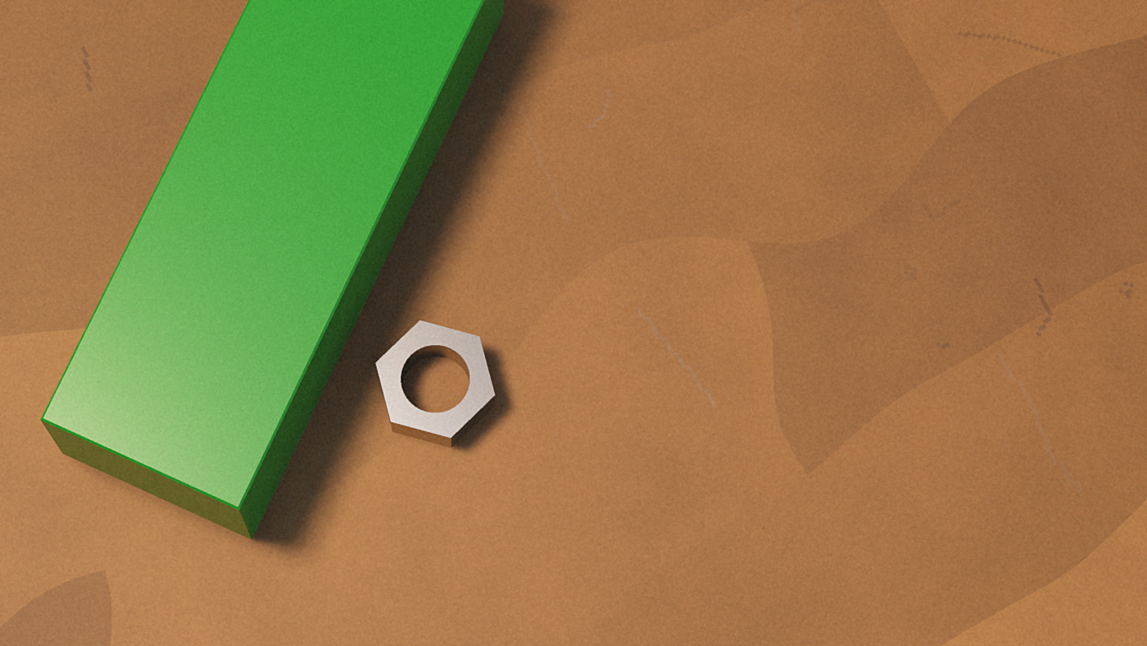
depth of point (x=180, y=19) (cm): 66.1
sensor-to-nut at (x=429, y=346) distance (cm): 63.9
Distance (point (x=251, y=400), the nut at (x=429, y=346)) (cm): 4.1
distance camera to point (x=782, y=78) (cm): 66.1
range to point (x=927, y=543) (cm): 64.3
